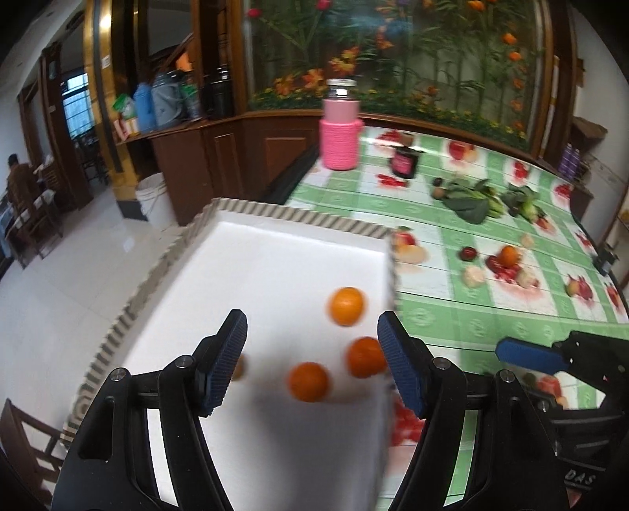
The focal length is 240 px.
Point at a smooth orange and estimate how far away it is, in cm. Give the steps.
Pixel: (346, 306)
Edges: (337, 323), (355, 288)
Size in the image = √((355 − 337)² + (323 − 288)²) = 39 px
Physical size ≈ 3.4 cm
Distance from the camera = focal length × physical size ÷ size in the image = 240 × 3.4 ÷ 39 = 20.9 cm
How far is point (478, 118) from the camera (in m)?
0.964
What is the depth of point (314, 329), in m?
0.207
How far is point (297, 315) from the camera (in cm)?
21.7
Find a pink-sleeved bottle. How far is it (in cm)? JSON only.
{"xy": [341, 126], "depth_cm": 40.0}
